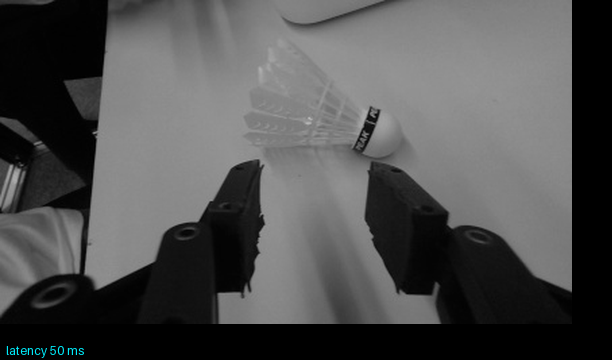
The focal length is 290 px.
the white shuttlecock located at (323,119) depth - 151 millimeters
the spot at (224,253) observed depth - 73 millimeters
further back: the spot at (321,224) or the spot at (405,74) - The spot at (405,74)
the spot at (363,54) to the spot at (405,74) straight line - 36 millimeters
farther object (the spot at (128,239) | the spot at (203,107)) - The spot at (203,107)
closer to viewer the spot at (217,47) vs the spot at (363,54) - The spot at (363,54)
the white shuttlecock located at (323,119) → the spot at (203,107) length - 107 millimeters
